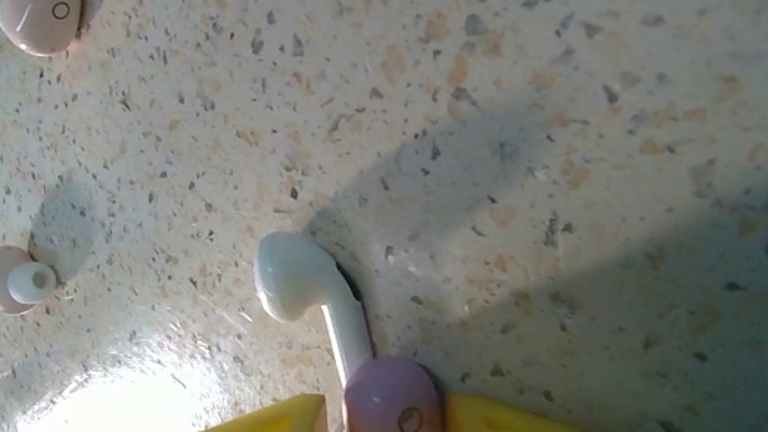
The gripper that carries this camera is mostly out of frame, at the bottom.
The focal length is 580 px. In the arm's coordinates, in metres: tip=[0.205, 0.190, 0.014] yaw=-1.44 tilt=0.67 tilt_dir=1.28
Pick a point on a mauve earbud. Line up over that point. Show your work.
Mauve earbud: pixel (394, 425)
Where the gripper would land: (385, 423)
Error right in the image ≈ 0.003 m
Error up in the image ≈ 0.003 m
Image right, in the arm's axes = (cos(yaw), sin(yaw)) = (cos(-1.44), sin(-1.44)) = (0.130, -0.991)
Image up, in the arm's axes = (-sin(yaw), cos(yaw)) = (0.991, 0.130)
Move = error right × image right + error up × image up = 0.003 × (0.130, -0.991) + 0.003 × (0.991, 0.130) = (0.003, -0.003) m
Goal = tip + move = (0.205, 0.190) + (0.003, -0.003) = (0.208, 0.187) m
Distance to move = √(0.003² + (-0.003)²) = 0.004 m
Lined up already (within 0.02 m)? 0.004 < 0.02, so yes
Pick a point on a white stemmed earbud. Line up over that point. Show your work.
White stemmed earbud: pixel (308, 292)
Where the gripper would land: (385, 423)
Error right in the image ≈ -0.016 m
Error up in the image ≈ 0.019 m
Image right, in the arm's axes = (cos(yaw), sin(yaw)) = (cos(-1.44), sin(-1.44)) = (0.130, -0.991)
Image up, in the arm's axes = (-sin(yaw), cos(yaw)) = (0.991, 0.130)
Move = error right × image right + error up × image up = -0.016 × (0.130, -0.991) + 0.019 × (0.991, 0.130) = (0.017, 0.018) m
Goal = tip + move = (0.205, 0.190) + (0.017, 0.018) = (0.222, 0.208) m
Distance to move = √(0.017² + 0.018²) = 0.025 m
Lined up already (within 0.02 m)? 0.025 ≥ 0.02, so no
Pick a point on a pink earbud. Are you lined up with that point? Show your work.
Pink earbud: pixel (39, 5)
Where the gripper would land: (385, 423)
Error right in the image ≈ -0.088 m
Error up in the image ≈ 0.072 m
Image right, in the arm's axes = (cos(yaw), sin(yaw)) = (cos(-1.44), sin(-1.44)) = (0.130, -0.991)
Image up, in the arm's axes = (-sin(yaw), cos(yaw)) = (0.991, 0.130)
Move = error right × image right + error up × image up = -0.088 × (0.130, -0.991) + 0.072 × (0.991, 0.130) = (0.060, 0.097) m
Goal = tip + move = (0.205, 0.190) + (0.060, 0.097) = (0.265, 0.287) m
Distance to move = √(0.060² + 0.097²) = 0.114 m
Lined up (within 0.02 m)? 0.114 ≥ 0.02, so no
